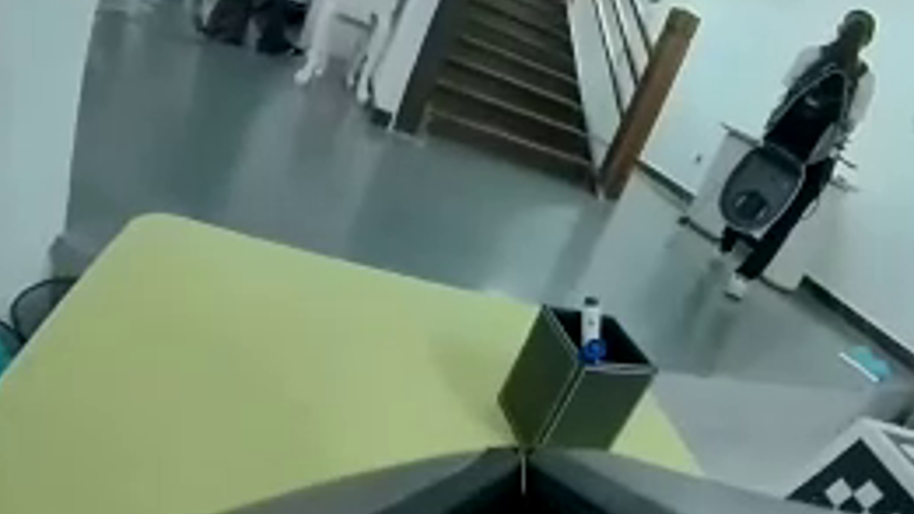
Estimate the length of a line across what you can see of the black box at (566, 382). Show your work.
Actual size ≈ 10.5 cm
Endpoints: (519, 360), (627, 411)
Size in the image = √((627 - 519)² + (411 - 360)²) = 119 px
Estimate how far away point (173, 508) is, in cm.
26.0
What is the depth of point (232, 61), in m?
2.83
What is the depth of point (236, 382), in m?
0.38
